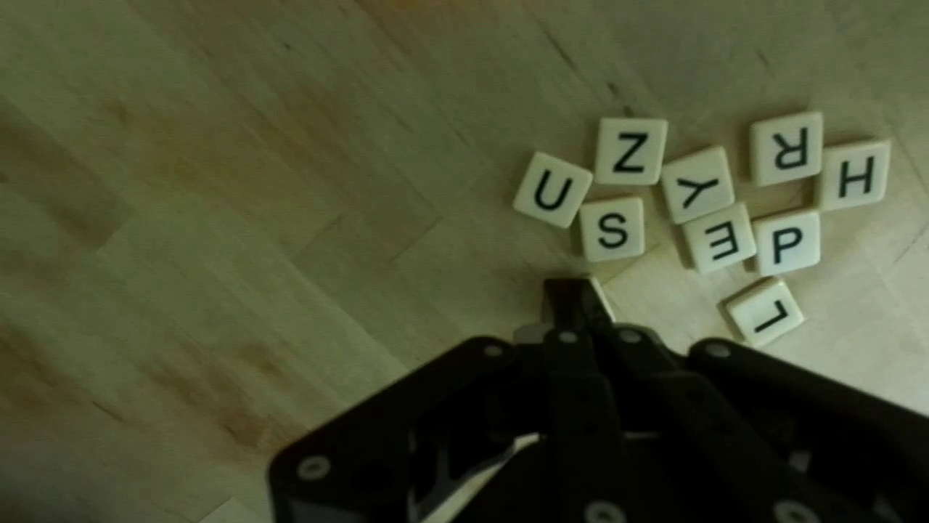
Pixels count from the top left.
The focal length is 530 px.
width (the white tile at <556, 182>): 2 centimeters
